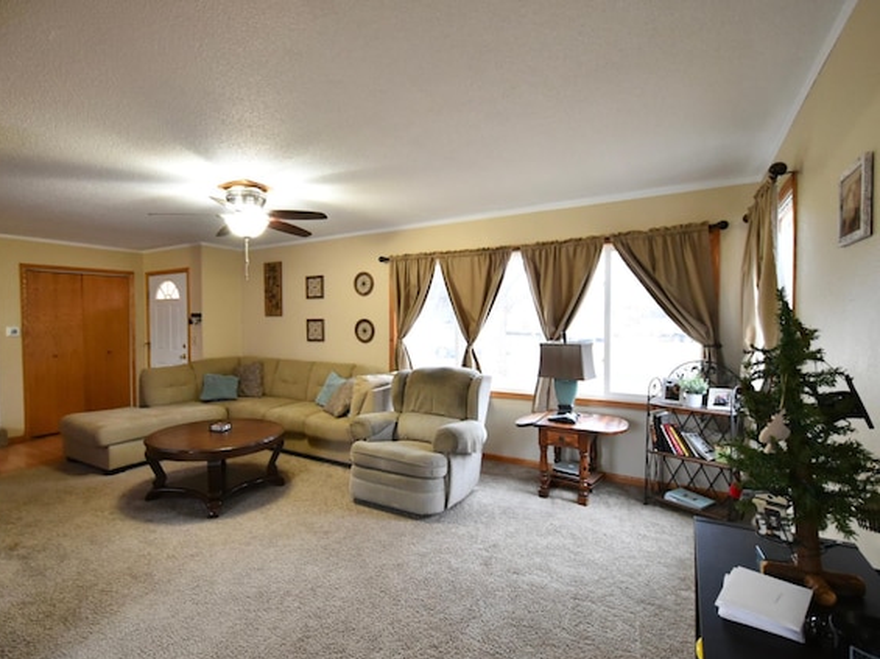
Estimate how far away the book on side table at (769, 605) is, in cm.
110.2
